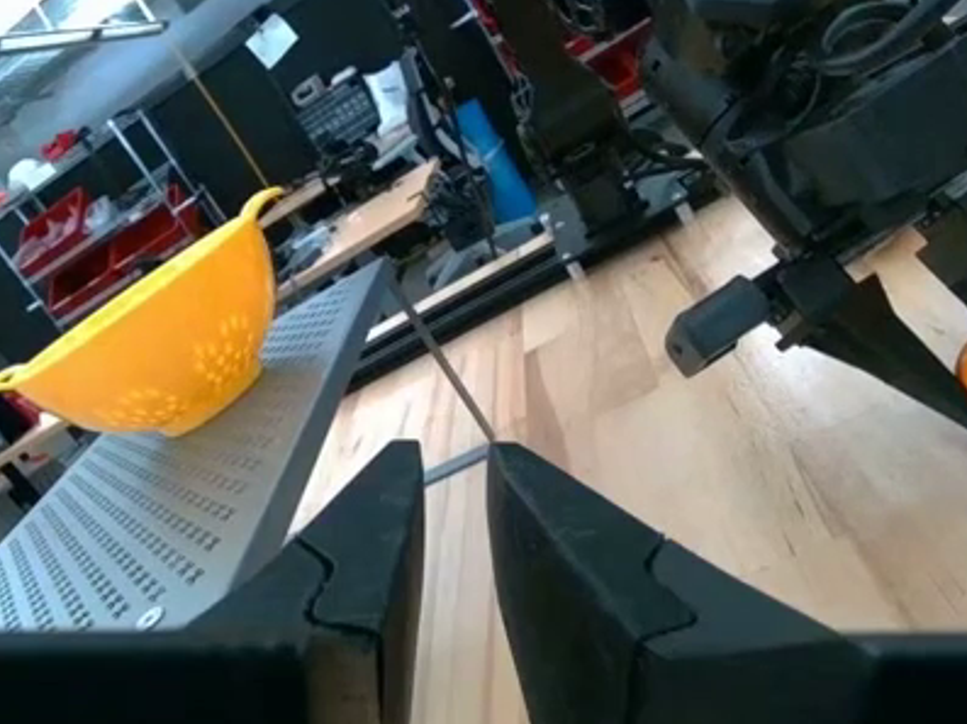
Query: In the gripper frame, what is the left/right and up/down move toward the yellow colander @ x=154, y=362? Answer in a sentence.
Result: You'd move 117 mm left and 74 mm down.
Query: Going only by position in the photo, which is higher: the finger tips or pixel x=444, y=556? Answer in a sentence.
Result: The finger tips are higher in the photo.
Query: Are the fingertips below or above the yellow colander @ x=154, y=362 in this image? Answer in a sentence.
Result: In the image, the fingertips are below the yellow colander @ x=154, y=362.
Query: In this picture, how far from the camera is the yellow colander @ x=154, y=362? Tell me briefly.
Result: Approximately 360 mm.
